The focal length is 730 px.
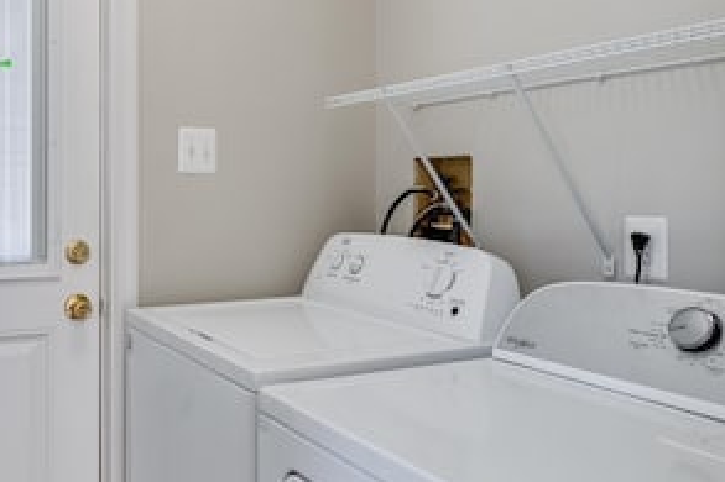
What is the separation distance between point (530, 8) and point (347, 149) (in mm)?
668

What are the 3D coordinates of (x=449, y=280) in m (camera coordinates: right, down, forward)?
(0.17, 0.08, 1.64)

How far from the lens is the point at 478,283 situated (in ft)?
5.18

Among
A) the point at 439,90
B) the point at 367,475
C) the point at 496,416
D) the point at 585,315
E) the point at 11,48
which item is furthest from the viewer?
the point at 439,90

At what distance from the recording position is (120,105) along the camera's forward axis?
178 cm

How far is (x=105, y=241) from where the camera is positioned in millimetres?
1828

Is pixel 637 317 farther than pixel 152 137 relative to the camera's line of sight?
No

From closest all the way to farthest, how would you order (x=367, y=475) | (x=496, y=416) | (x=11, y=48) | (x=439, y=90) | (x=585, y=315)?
1. (x=367, y=475)
2. (x=496, y=416)
3. (x=585, y=315)
4. (x=11, y=48)
5. (x=439, y=90)

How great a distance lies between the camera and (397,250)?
1.81 metres

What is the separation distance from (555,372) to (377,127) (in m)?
1.09

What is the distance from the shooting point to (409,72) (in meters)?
2.14

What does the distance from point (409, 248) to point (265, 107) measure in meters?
0.61

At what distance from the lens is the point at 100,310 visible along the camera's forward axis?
72.5 inches

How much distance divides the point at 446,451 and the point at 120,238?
1.14 m

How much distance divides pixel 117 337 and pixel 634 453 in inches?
49.2

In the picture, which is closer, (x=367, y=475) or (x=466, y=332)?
(x=367, y=475)

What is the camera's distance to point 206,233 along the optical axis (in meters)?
1.96

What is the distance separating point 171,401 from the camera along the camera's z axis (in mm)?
1547

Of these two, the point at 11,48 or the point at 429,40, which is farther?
the point at 429,40

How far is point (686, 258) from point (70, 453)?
1.48 meters

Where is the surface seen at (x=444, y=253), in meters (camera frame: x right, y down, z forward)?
(0.17, 0.02, 1.69)

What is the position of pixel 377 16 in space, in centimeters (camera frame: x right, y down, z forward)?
(3, -69, 226)

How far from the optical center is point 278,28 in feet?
6.76
